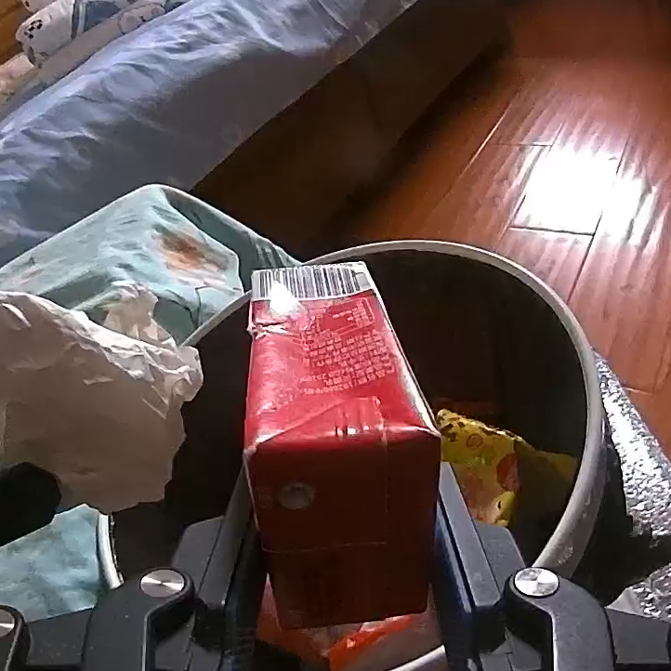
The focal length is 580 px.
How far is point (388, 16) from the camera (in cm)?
110.1
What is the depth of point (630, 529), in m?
0.186
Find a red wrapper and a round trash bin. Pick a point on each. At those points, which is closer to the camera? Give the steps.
Red wrapper: at (342, 438), depth ≈ 8.7 cm
Round trash bin: at (493, 346), depth ≈ 25.2 cm
Compare the depths: 8.7 < 25.2
Closer to the camera: red wrapper
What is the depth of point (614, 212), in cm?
92.3
